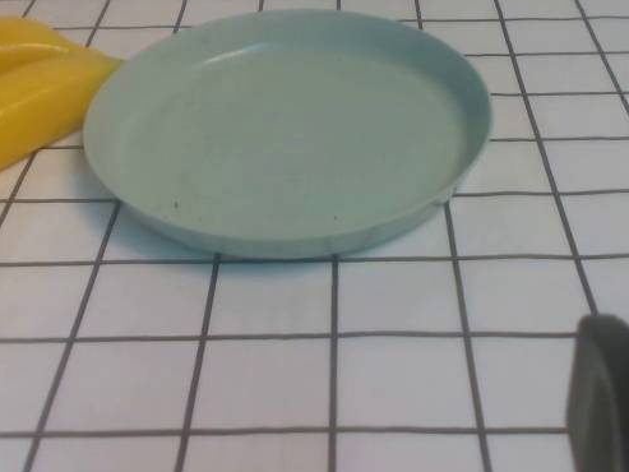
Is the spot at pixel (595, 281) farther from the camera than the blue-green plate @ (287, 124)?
No.
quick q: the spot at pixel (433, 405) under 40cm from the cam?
Yes.
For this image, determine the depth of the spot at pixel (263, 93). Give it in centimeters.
41.9cm.
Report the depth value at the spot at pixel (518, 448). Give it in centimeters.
Around 25.5cm.
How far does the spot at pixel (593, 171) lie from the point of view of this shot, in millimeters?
Somewhere near 361mm.
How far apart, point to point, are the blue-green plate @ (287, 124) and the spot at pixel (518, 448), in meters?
About 0.207m, straight-line.
